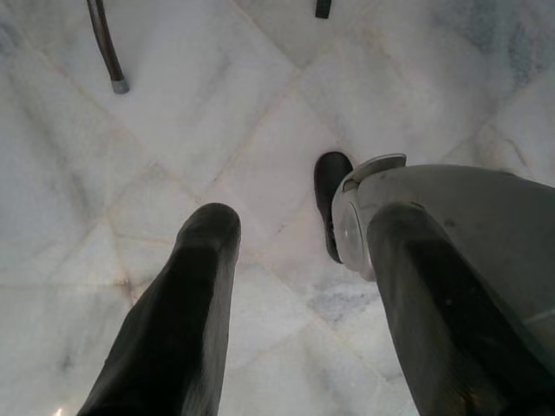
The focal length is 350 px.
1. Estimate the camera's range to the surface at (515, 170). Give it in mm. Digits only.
575
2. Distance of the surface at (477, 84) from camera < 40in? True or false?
True.
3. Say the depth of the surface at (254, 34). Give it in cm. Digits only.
55.4
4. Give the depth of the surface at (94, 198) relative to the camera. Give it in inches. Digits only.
23.8
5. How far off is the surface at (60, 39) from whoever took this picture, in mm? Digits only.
560
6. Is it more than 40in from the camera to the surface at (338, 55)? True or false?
False.
